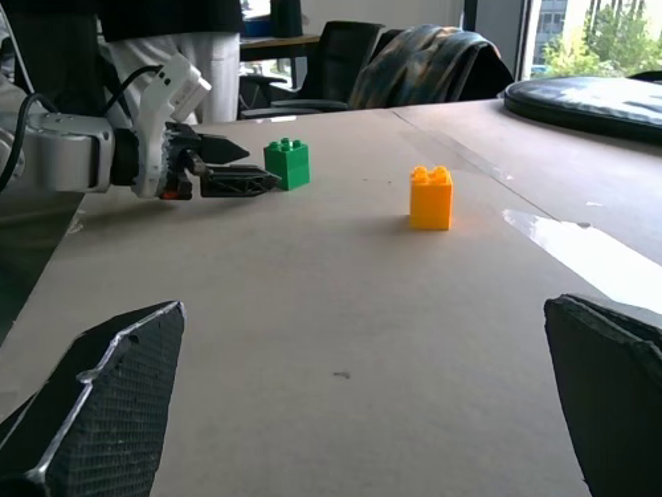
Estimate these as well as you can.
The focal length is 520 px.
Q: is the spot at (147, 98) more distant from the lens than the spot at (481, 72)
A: no
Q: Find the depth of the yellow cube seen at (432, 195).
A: ~39 centimeters
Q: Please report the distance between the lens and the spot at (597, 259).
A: ~36 centimeters
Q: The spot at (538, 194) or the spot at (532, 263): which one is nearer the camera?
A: the spot at (532, 263)
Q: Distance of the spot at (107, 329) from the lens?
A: ~8 centimeters
